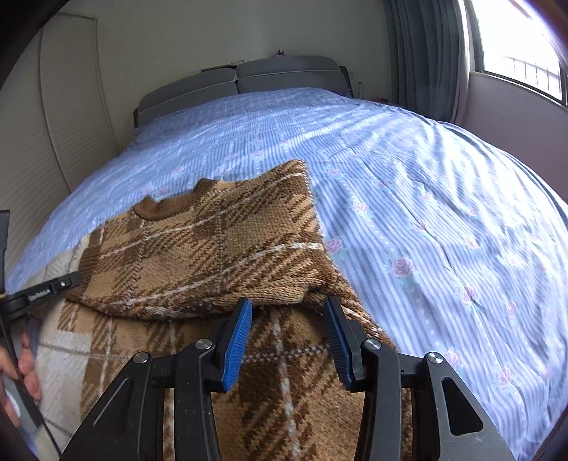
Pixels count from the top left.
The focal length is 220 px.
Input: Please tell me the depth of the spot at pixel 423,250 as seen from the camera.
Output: 7.0in
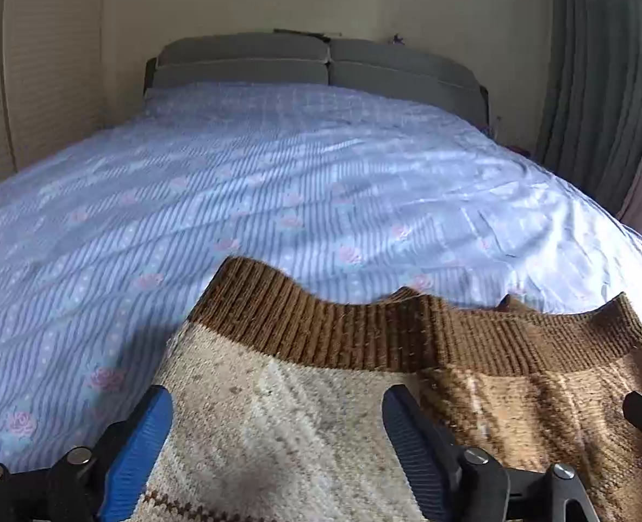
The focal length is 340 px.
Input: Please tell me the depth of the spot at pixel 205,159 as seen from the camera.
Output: 19.5in
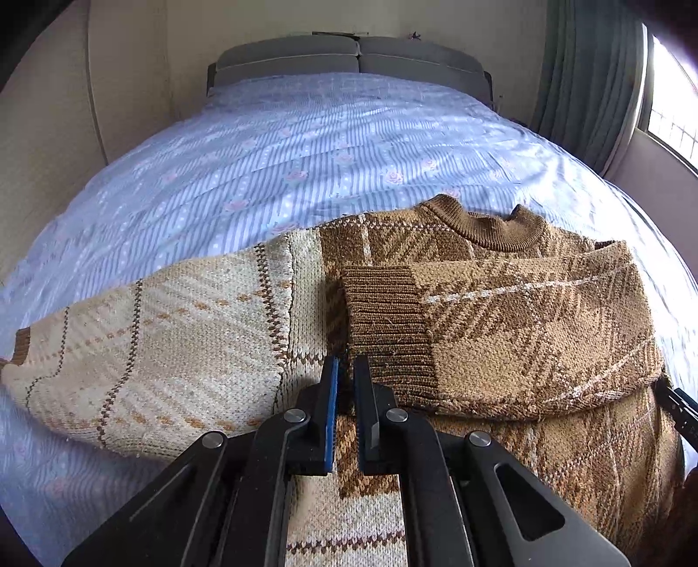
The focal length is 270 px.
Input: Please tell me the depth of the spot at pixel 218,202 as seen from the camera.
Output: 9.0in
